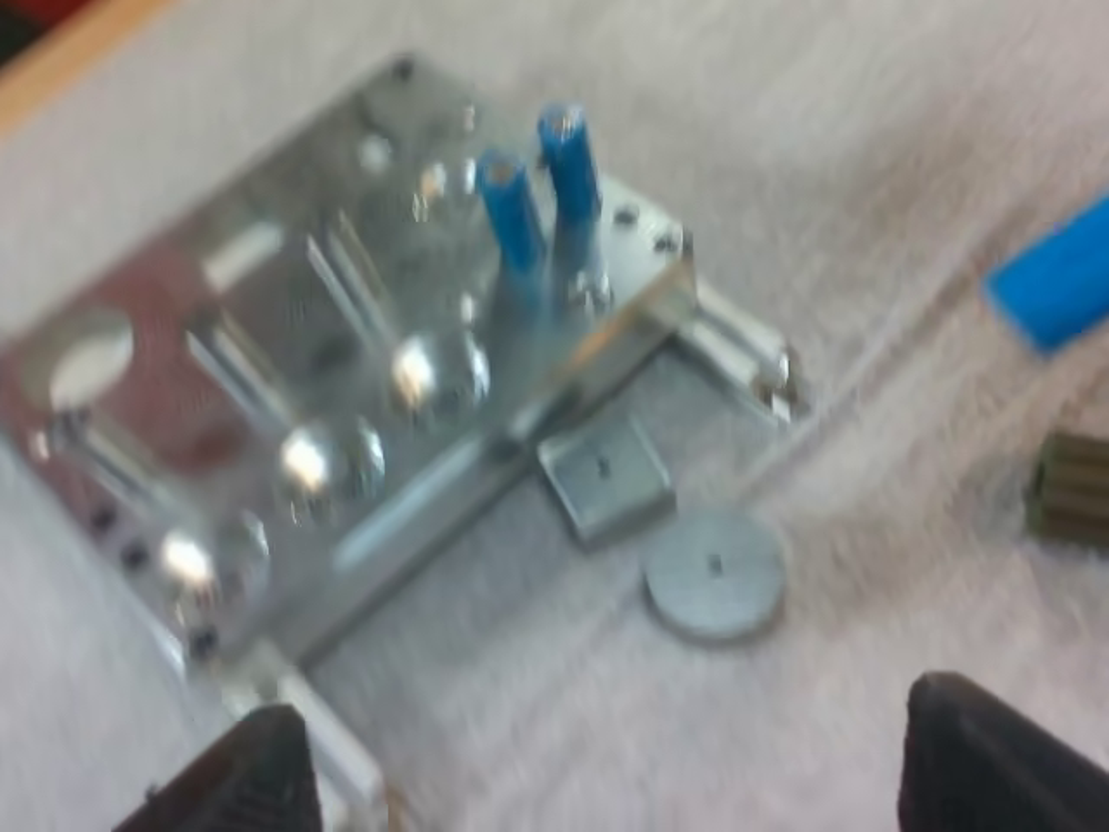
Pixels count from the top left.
Q1. Work out the camera-relative left/right, up/down and forward/back move that takes the round disc at column 714, row 567 to the spot where the square metal block at column 607, row 472 is.
1) 3.7 centimetres right / 3.3 centimetres up / 2.3 centimetres forward
2) 3.7 centimetres left / 3.3 centimetres up / 2.3 centimetres forward
3) 3.7 centimetres right / 3.3 centimetres down / 2.3 centimetres forward
4) 3.7 centimetres left / 3.3 centimetres down / 2.3 centimetres forward
A1. 2

Q2. With the gripper camera view in mind, would the round disc be wider than 3 centimetres?
1) Yes
2) No
A2. 1

Q3. Is the square metal block at column 607, row 472 less broad than 8 centimetres?
1) No
2) Yes
A3. 2

